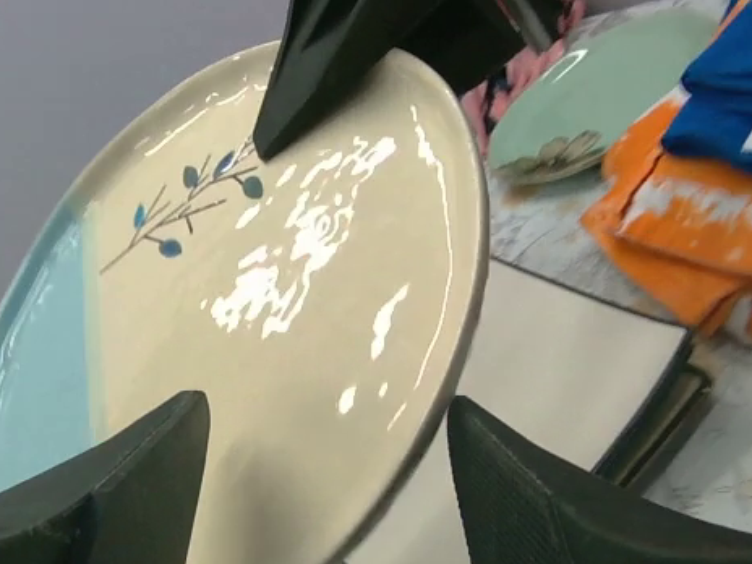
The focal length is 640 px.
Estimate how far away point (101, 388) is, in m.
0.20
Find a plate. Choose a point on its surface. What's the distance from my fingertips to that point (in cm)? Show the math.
Where the fingertips would meet: pixel (323, 407), depth ~ 14.9 cm
Plate: pixel (563, 122), depth ~ 57.1 cm
Ahead = object depth - fingertip depth = 57.1 - 14.9 = 42.2 cm
Right of the fingertips ~ 21.3 cm
Down from the fingertips ~ -20.5 cm
Straight-line distance = sqrt(ahead**2 + right**2 + down**2) = sqrt(42.2**2 + 21.3**2 + (-20.5)**2) = 51.5 cm
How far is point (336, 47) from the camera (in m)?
0.18
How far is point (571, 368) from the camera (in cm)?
34.4
